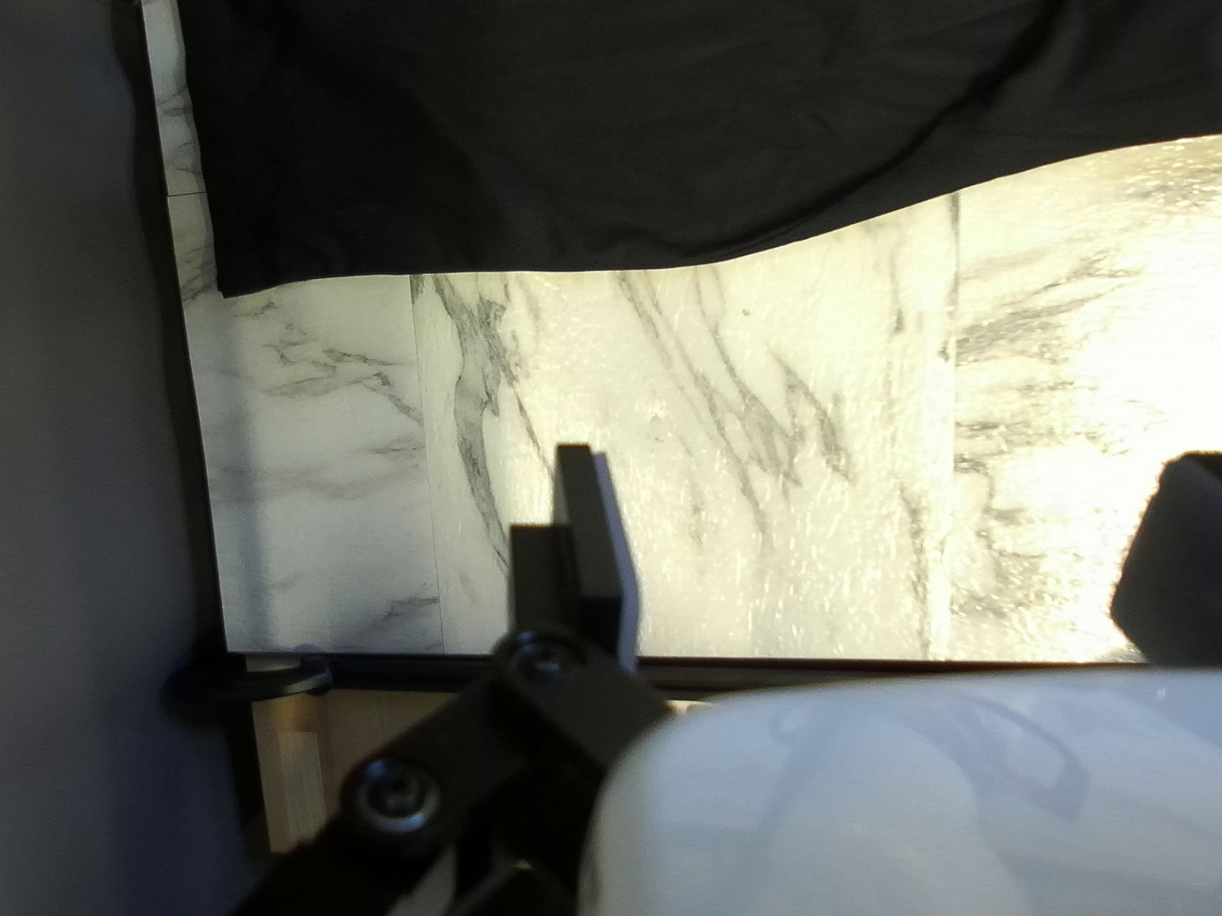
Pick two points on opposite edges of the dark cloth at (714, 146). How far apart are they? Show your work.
Real size ≈ 50.7 cm
Endpoints: (201, 146), (1120, 146)
Size in the image = 1120 − 201 = 919 px
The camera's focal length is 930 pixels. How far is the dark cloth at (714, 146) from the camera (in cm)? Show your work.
Depth = focal length × real size / size in the image = 930 × 50.7 / 919 = 51.3 cm
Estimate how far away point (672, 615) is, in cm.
57.7
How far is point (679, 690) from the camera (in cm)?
57.1
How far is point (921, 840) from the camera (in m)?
0.065
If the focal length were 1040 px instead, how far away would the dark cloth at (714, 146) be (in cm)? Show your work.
Depth = focal length × real size / size in the image = 1040 × 50.7 / 919 = 57.4 cm
